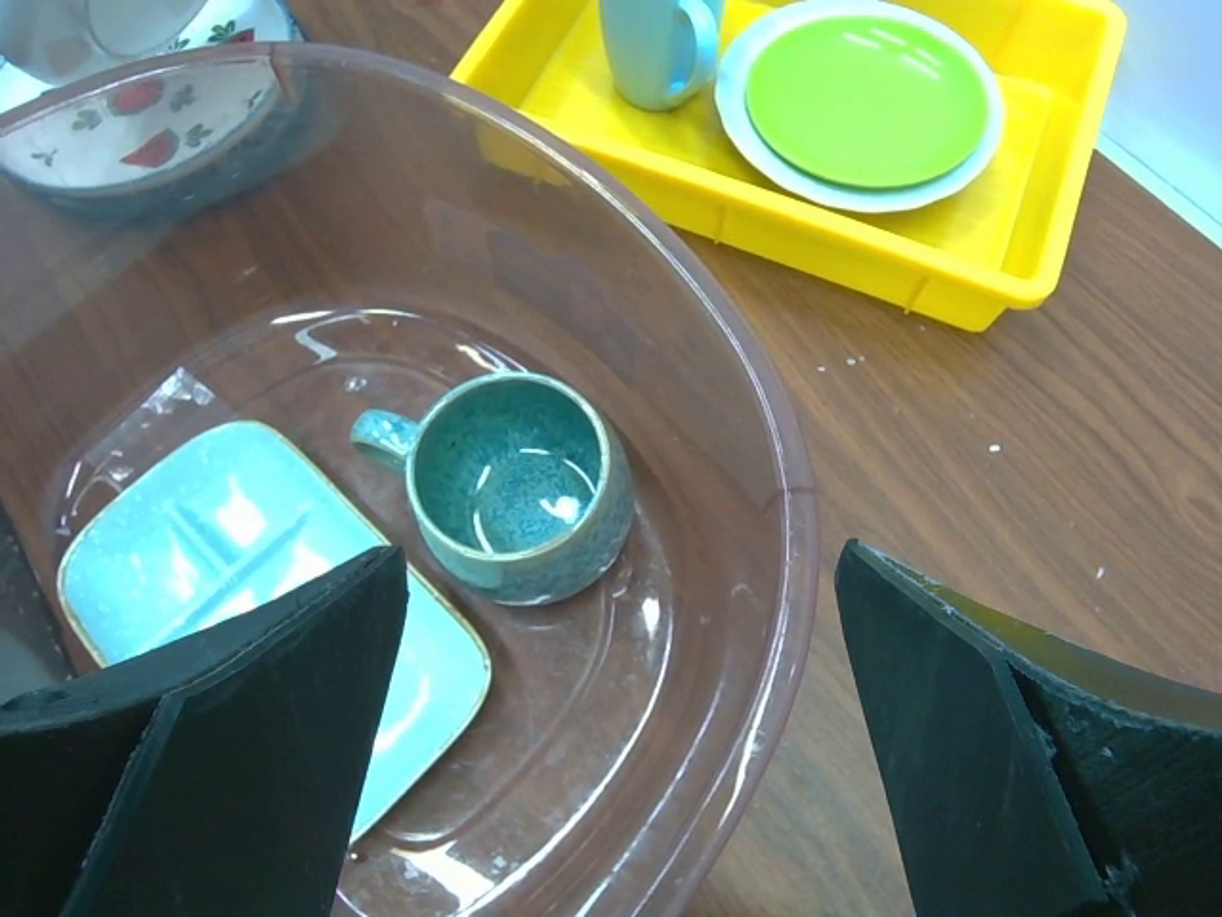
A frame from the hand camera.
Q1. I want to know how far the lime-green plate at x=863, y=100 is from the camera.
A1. ~47.8 centimetres.

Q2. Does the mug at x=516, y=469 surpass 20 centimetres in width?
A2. Nope.

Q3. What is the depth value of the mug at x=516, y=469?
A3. ~40.2 centimetres.

